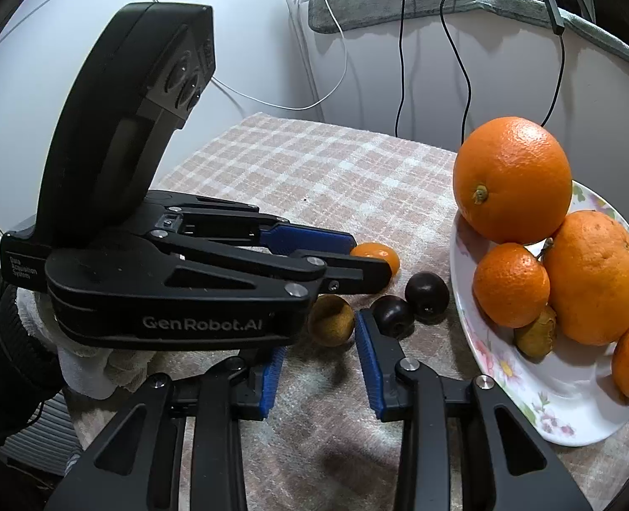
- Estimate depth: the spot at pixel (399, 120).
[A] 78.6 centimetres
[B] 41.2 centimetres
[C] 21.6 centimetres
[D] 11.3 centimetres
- B
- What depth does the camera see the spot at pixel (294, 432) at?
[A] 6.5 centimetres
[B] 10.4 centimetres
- B
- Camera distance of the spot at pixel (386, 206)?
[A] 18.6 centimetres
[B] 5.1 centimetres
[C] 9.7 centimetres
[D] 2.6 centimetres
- A
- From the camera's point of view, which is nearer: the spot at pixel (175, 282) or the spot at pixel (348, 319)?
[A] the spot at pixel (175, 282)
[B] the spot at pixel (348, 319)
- A
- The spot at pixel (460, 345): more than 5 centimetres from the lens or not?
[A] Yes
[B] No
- A
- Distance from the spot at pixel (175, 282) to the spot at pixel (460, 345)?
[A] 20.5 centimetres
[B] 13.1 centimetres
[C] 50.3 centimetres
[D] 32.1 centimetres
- B
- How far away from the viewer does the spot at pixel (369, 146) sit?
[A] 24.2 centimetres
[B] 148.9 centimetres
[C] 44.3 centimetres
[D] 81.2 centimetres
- A
